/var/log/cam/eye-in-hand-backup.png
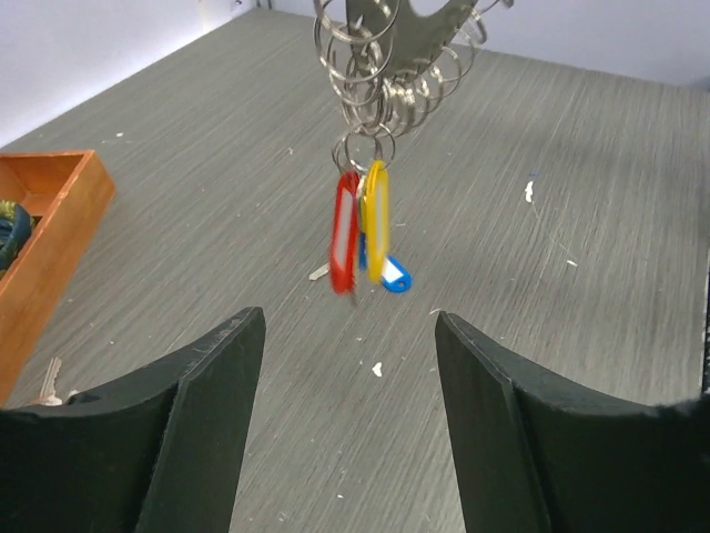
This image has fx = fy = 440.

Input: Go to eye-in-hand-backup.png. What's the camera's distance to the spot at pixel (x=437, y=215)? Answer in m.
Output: 0.394
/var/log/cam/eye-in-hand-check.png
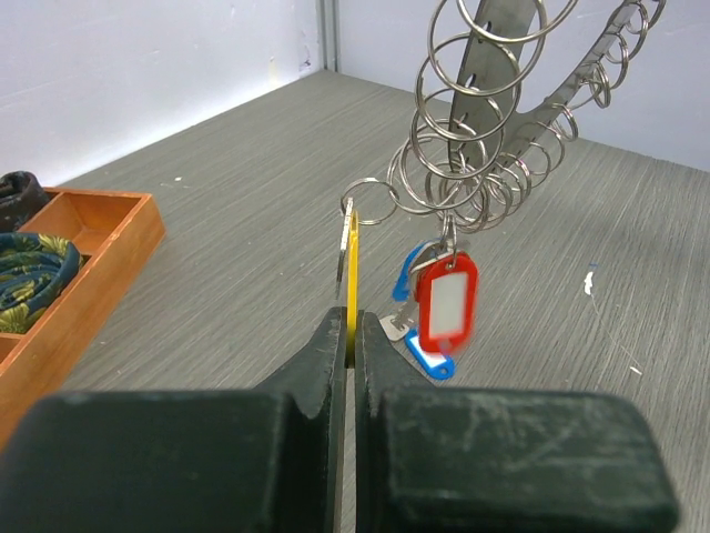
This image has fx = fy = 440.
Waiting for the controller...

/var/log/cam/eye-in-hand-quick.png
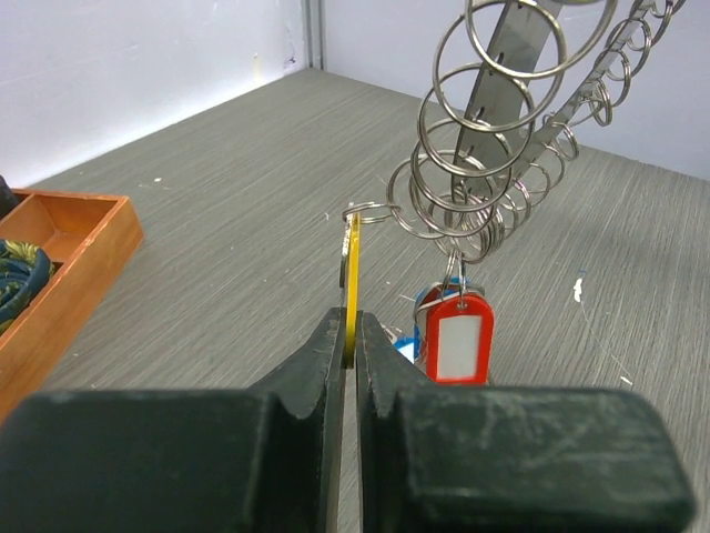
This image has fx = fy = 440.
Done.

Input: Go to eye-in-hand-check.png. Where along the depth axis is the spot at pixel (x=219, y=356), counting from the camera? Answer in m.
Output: 0.331
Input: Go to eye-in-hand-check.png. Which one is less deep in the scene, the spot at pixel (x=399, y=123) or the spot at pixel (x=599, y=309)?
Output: spot at pixel (x=599, y=309)
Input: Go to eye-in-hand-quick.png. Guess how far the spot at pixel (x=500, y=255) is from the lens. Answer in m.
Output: 0.412
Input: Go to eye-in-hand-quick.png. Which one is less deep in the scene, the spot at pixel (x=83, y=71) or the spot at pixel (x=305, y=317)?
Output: spot at pixel (x=305, y=317)
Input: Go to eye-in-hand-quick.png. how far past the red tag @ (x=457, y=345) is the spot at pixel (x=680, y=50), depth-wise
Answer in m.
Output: 0.362
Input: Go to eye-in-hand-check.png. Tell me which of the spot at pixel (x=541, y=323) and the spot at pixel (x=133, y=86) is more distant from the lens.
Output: spot at pixel (x=133, y=86)
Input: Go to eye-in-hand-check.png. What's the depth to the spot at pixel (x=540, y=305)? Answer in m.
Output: 0.365
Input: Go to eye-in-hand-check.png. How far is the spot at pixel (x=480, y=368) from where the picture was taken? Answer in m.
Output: 0.321
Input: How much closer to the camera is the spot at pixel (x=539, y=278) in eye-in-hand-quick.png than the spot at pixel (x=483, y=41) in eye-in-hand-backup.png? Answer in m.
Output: 0.224
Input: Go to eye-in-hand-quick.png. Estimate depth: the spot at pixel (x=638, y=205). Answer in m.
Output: 0.474
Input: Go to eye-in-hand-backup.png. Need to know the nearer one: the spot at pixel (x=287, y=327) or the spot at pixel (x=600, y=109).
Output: spot at pixel (x=287, y=327)
